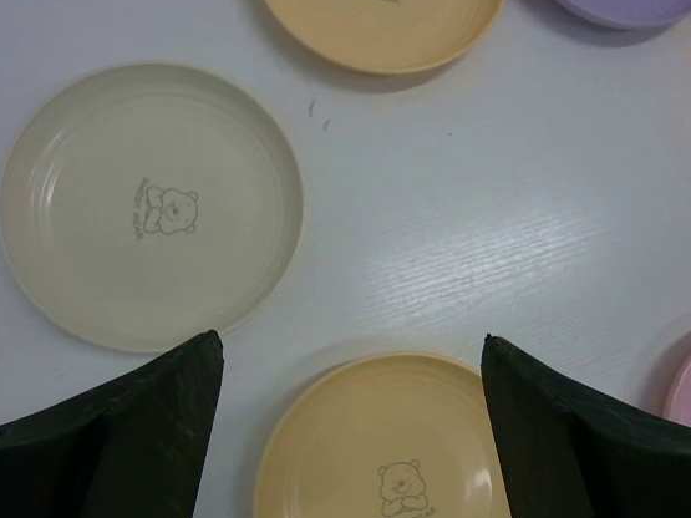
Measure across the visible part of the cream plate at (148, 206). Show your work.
Physical size ≈ 19.9 cm
Opposite edges: (4, 251), (296, 160)
Size in the image = √((296 − 4)² + (251 − 160)²) = 306 px
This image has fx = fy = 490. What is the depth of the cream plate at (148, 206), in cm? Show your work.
Depth = focal length × physical size / size in the image = 490 × 19.9 / 306 = 31.9 cm
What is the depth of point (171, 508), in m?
0.11
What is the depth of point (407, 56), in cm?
37.2
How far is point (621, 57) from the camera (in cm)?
40.5
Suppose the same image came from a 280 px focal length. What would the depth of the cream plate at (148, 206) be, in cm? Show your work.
Depth = focal length × physical size / size in the image = 280 × 19.9 / 306 = 18.2 cm
